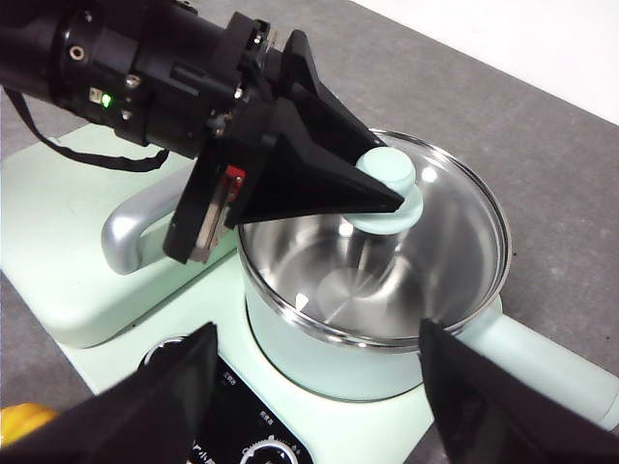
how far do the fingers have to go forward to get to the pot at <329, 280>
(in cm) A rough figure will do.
17 cm
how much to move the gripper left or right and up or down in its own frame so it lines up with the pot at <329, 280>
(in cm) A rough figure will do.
1 cm to the right, then 7 cm down
